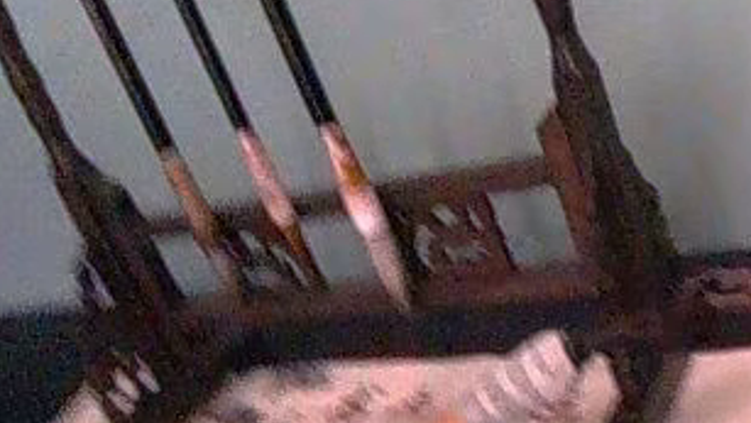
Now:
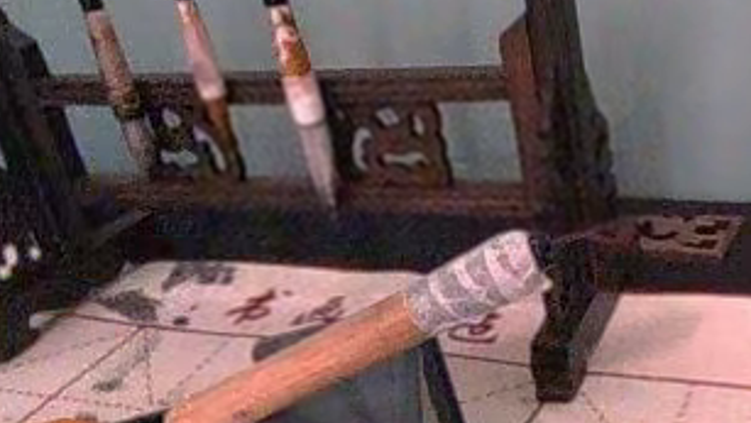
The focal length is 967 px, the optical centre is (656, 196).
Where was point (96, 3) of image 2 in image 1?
[169, 145]
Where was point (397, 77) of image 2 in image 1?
[448, 176]
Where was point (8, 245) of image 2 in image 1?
[121, 376]
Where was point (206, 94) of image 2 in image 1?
[277, 217]
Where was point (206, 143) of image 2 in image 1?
[286, 261]
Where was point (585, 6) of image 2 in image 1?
[624, 74]
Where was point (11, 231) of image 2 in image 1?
[122, 363]
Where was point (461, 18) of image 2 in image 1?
[510, 102]
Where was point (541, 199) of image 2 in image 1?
[596, 278]
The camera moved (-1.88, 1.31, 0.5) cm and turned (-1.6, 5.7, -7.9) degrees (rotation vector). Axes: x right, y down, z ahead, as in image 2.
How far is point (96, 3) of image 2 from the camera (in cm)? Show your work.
Same point in image 1: (169, 145)
Lens distortion: small
Without the rotation = (169, 145) rotated by (1.6, -5.7, 7.9) degrees = (55, 37)
Shift in x = 55 - 96 = -41 px
Pixels from centre = 55 - 656 = -601 px
Depth = (focal length · move right - pixels from centre · move ahead) / shift = (967 · (-1.88) - (-601) · 0.5) / (-41) = (-1817.96 - (-300.5)) / (-41) = -1517.46 / (-41) = 37.0 cm
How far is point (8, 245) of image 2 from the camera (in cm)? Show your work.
Same point in image 1: (121, 376)
Lens distortion: too large to triangulate
Depth ≈ 41.3 cm
